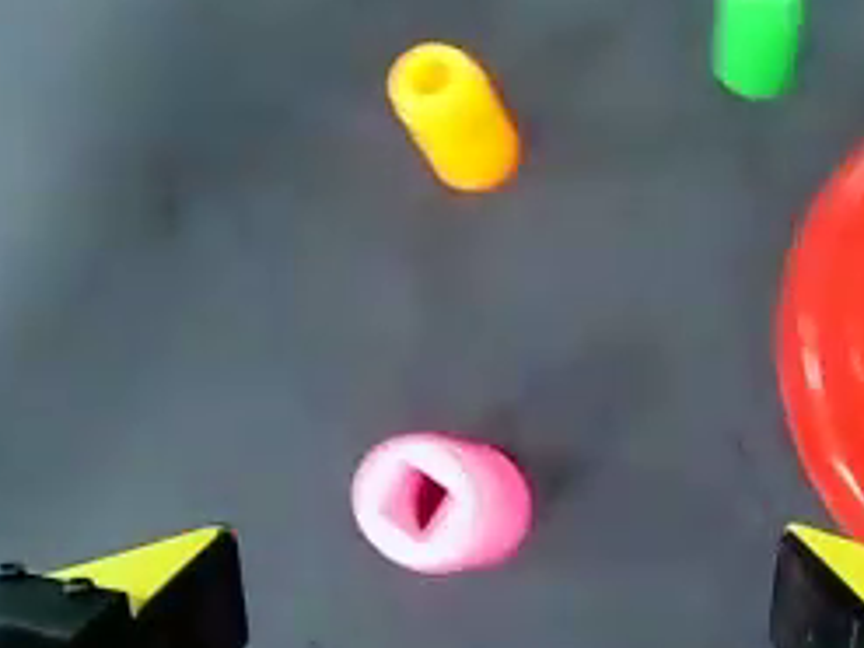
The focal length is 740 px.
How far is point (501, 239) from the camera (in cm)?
26.2
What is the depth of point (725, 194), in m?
0.25
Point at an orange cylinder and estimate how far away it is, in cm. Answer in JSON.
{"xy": [445, 103], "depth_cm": 22.1}
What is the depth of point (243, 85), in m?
0.31
